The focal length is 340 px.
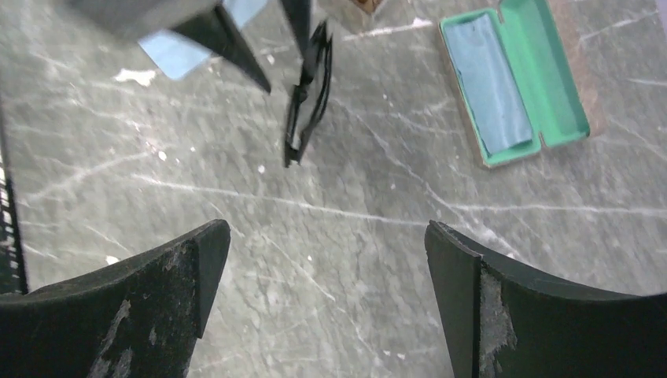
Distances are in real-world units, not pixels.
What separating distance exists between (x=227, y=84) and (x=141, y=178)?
0.122 metres

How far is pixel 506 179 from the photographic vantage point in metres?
0.357

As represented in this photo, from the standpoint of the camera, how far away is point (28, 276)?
305 mm

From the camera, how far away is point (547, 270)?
352 mm

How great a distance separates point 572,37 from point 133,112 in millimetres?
402

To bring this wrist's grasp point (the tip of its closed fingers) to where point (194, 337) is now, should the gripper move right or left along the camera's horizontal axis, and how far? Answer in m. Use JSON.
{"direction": "left", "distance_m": 0.044}

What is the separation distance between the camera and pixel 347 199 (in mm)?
340

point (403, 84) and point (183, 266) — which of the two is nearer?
point (183, 266)

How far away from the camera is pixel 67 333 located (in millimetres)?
62

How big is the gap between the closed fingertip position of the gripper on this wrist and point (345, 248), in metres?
0.190

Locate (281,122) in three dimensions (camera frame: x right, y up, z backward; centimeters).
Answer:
(-5.8, 6.5, -34.0)

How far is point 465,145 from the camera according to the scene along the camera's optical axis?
0.357 metres

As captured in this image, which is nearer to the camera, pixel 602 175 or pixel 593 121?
pixel 593 121

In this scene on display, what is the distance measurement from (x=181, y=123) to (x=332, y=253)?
194mm

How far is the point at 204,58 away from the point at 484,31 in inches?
11.40

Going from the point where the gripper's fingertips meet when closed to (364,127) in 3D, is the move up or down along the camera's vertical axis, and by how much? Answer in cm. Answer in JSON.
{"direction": "up", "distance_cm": 8.0}

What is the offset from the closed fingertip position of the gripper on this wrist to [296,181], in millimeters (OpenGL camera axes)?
(-36, 24, -187)

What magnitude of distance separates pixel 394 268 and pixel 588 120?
0.697 feet

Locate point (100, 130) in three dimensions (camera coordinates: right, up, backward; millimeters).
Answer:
(-229, 54, -323)

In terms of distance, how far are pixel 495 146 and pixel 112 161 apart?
37.8 cm

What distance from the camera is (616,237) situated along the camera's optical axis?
1.190 feet

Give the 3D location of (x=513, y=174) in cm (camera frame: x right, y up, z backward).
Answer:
(18.3, 1.4, -35.9)

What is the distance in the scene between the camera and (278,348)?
320 mm

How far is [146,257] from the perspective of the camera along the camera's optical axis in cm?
10.0

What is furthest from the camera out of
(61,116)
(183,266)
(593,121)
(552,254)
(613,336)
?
(552,254)

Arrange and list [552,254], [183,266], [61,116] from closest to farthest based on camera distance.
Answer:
1. [183,266]
2. [61,116]
3. [552,254]

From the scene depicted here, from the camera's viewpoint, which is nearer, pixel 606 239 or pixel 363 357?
pixel 363 357
